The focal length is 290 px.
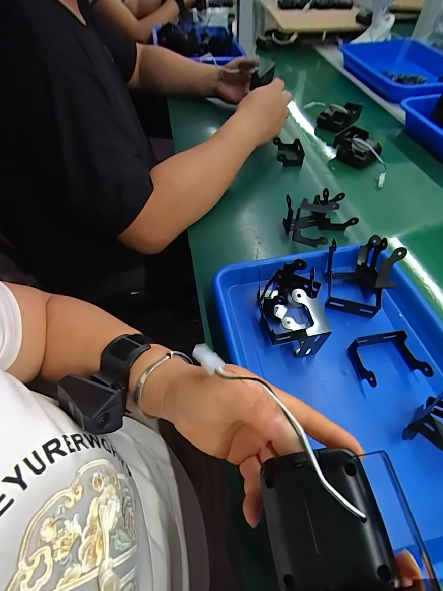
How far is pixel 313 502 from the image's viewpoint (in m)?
0.164

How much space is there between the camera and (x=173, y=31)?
0.831 metres

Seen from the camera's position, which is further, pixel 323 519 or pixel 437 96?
pixel 437 96

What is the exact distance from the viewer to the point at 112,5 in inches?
41.02

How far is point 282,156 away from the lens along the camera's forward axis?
1.840 feet

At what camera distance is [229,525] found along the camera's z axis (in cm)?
42.7

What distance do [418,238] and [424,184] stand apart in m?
0.134

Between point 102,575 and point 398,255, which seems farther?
point 398,255

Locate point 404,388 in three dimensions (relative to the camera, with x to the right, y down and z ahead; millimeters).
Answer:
(200, 102, 318)

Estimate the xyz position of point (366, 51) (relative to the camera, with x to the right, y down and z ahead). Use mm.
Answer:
(463, -780, 925)

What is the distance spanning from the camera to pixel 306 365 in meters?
0.331

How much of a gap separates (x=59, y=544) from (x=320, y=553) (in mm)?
148

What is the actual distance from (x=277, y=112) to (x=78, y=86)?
321 millimetres

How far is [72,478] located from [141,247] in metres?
0.323

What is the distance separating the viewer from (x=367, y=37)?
93.0 cm

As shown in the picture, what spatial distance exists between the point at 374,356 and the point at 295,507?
0.724ft

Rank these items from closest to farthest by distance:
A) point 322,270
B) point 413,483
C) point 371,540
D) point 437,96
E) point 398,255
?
point 371,540 < point 413,483 < point 398,255 < point 322,270 < point 437,96

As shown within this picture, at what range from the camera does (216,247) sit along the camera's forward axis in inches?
17.80

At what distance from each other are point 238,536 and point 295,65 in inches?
53.48

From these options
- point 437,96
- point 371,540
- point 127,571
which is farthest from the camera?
point 437,96

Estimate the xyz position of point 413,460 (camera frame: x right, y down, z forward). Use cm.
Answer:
(18.4, 15.8, 27.7)

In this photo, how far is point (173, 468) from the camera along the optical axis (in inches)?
15.28
